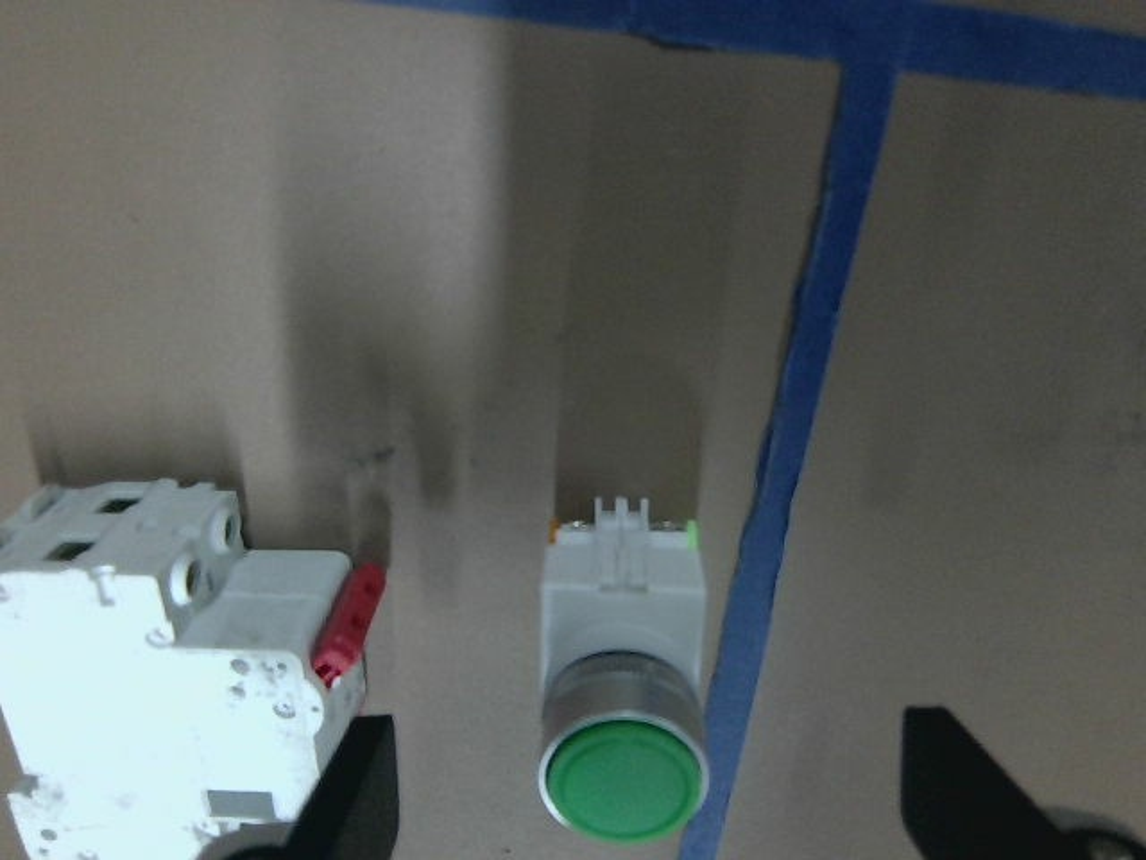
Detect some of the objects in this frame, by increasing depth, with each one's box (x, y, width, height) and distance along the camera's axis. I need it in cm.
white circuit breaker: [537, 498, 170, 346], 12.7 cm
green push button: [546, 720, 156, 124], 12.8 cm
white circuit breaker: [0, 480, 381, 380], 15.7 cm

